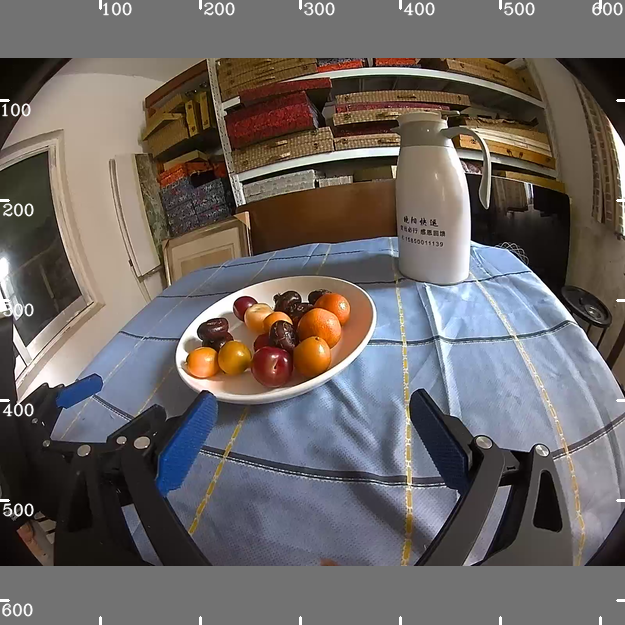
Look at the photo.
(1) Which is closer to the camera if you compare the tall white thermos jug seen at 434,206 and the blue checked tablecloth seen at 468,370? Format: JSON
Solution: {"result": "blue checked tablecloth"}
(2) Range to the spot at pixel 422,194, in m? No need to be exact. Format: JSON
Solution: {"result_m": 0.31}
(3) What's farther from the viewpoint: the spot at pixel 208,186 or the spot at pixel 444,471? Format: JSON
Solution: {"result": "spot at pixel 208,186"}
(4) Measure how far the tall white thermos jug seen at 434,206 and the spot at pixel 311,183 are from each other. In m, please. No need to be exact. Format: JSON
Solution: {"result_m": 0.96}
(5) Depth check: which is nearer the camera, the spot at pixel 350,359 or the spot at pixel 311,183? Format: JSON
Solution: {"result": "spot at pixel 350,359"}
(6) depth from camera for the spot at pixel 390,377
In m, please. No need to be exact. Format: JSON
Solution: {"result_m": 0.23}
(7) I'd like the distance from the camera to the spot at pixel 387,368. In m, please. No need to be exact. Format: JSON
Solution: {"result_m": 0.24}
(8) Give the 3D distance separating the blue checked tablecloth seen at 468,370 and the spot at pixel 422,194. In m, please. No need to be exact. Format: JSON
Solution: {"result_m": 0.27}
